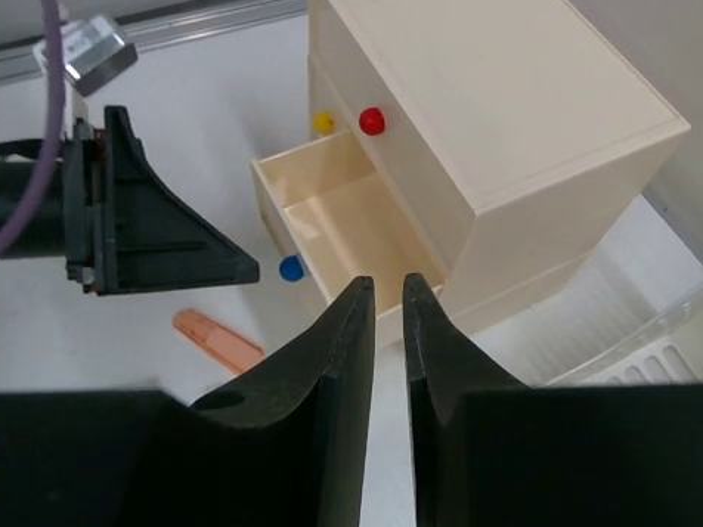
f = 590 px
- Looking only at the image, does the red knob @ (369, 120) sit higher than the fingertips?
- Yes
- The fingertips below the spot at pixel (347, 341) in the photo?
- No
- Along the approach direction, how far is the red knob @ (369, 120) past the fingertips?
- Approx. 0.217 metres
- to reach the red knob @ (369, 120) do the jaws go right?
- No
